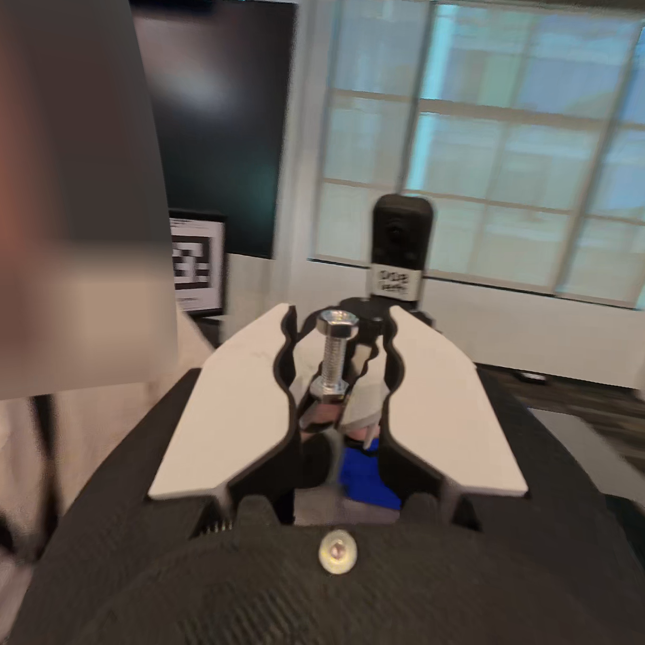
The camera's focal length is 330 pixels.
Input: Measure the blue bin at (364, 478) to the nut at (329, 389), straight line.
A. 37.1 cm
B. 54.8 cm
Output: A
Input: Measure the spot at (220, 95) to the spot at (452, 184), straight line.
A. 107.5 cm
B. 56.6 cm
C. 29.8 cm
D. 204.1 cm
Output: D
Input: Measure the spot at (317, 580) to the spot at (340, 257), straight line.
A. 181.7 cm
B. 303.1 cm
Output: B
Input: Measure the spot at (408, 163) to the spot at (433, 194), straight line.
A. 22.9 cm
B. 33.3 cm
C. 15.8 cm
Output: B
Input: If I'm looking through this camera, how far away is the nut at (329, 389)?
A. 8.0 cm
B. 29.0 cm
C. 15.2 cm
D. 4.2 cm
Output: C
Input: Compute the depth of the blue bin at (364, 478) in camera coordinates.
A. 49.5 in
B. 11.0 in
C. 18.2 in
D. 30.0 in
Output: C
